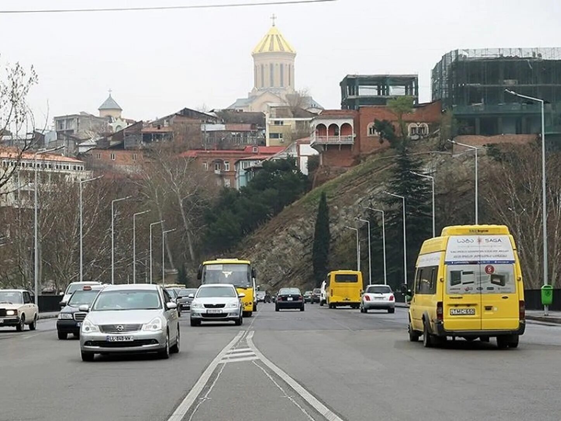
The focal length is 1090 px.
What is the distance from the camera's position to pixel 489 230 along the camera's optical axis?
79.6 ft

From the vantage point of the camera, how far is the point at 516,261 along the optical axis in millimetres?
24101

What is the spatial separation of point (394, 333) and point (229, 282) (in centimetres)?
1930

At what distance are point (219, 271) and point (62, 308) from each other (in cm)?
1932

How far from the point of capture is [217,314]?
4052cm

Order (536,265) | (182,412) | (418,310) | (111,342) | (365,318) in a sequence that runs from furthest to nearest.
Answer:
1. (536,265)
2. (365,318)
3. (418,310)
4. (111,342)
5. (182,412)

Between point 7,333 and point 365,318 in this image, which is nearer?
point 7,333

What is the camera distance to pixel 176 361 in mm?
21722

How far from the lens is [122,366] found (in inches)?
819

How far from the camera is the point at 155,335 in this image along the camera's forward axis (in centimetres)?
2188

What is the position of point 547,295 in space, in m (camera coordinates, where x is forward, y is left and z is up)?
(45.25, -11.04, -3.51)

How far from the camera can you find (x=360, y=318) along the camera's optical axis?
5010cm

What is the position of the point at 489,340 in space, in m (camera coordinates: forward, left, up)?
(28.31, -5.41, -3.36)

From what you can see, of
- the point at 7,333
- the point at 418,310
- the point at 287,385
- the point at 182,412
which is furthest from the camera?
the point at 7,333

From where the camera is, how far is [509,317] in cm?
2386

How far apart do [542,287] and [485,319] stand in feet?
74.7

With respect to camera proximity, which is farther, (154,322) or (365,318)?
(365,318)

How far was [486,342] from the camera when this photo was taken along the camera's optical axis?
27.6m

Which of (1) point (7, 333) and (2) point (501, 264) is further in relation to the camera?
(1) point (7, 333)

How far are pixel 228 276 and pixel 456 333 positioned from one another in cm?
2907

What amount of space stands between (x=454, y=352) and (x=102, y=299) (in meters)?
7.64

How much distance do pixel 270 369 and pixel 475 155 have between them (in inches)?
1954

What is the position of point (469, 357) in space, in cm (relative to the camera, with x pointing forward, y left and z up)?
(2210, -382, -297)
